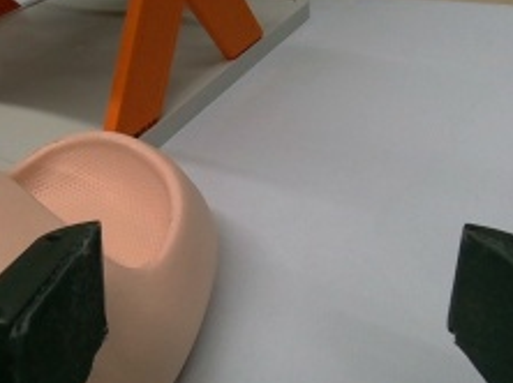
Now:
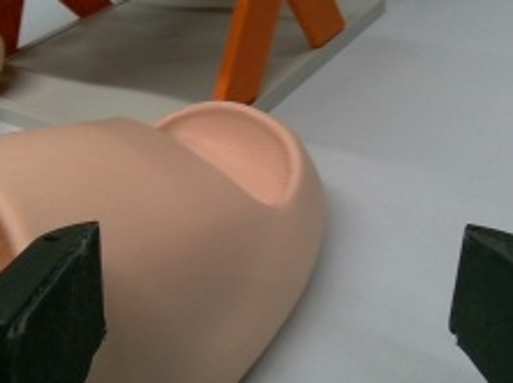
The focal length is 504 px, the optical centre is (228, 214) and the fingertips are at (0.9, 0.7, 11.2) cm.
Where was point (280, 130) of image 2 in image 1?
[164, 169]
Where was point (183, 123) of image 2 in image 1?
[61, 156]
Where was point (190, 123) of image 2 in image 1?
[68, 156]
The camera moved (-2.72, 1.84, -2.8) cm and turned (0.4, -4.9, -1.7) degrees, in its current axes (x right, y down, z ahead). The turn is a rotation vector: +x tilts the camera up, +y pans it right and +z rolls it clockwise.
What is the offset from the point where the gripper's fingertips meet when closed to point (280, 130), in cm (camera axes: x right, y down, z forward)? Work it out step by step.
Match in image 1: (164, 169)
Lens distortion: small
Without the rotation = (164, 169) rotated by (-0.4, 4.9, 1.7) degrees = (209, 172)
Shift in x = 209 − 280 = -71 px
Pixels from centre = 209 − 228 = -19 px
Depth = (focal length × move right − pixels from centre × move ahead) / shift = (504 × (-2.72) − (-19) × (-2.8)) / (-71) = (-1370.88 − 53.2) / (-71) = -1424.08 / (-71) = 20.1 cm
Right of the camera = (x − centre x) × depth / focal length = (280 − 228) × 20.1 / 504 = 2.1 cm
Down from the camera = (y − centre y) × depth / focal length = (130 − 214) × 20.1 / 504 = -3.4 cm
From the fingertips = (right, down, depth) − fingertips = (2.1, -3.4, 20.1) − (0.9, 0.7, 11.2) = (1.2, -4.1, 8.9) cm
Would the fingertips close on that exact spot? no
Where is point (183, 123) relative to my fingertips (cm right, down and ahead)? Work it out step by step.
Match in image 1: (61, 156)
Lens distortion: small
Without the rotation = (61, 156) rotated by (-0.4, 4.9, 1.7) degrees = (109, 157)
Shift in x = 109 − 183 = -74 px
Pixels from centre = 109 − 228 = -119 px
Depth = (focal length × move right − pixels from centre × move ahead) / shift = (504 × (-2.72) − (-119) × (-2.8)) / (-74) = (-1370.88 − 333.2) / (-74) = -1704.08 / (-74) = 23.0 cm
Right of the camera = (x − centre x) × depth / focal length = (183 − 228) × 23.0 / 504 = -2.1 cm
Down from the camera = (y − centre y) × depth / focal length = (123 − 214) × 23.0 / 504 = -4.2 cm
From the fingertips = (right, down, depth) − fingertips = (-2.1, -4.2, 23.0) − (0.9, 0.7, 11.2) = (-3.0, -4.9, 11.8) cm
Would the fingertips close on that exact spot? no
